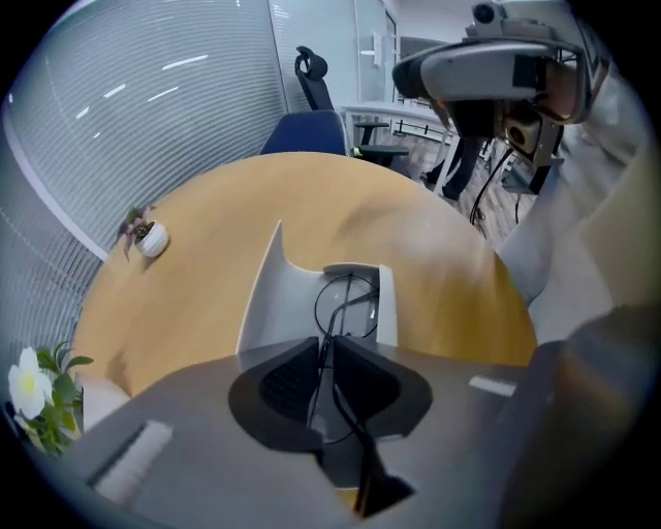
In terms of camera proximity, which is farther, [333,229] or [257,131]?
[257,131]

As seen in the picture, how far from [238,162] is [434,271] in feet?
1.776

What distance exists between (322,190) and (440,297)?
0.696 ft

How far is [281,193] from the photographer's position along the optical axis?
9.36 inches

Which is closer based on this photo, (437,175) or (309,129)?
(309,129)

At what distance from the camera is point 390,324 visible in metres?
0.102

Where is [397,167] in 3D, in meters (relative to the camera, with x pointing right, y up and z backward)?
(0.480, 0.638, -0.904)

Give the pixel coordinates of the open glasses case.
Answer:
[272,305]

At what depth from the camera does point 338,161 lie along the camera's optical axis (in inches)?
11.58

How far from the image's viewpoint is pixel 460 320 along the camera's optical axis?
10.8cm

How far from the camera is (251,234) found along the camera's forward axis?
190mm

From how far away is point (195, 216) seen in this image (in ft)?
0.784

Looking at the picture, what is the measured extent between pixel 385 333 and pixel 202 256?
0.228 m

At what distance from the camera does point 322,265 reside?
15.4cm

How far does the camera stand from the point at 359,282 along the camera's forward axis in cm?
13.3

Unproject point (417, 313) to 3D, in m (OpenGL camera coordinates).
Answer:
(0.078, -0.044, -0.118)

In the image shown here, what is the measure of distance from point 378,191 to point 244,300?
0.230 m

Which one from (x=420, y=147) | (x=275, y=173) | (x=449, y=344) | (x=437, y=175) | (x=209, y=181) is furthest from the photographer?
(x=420, y=147)
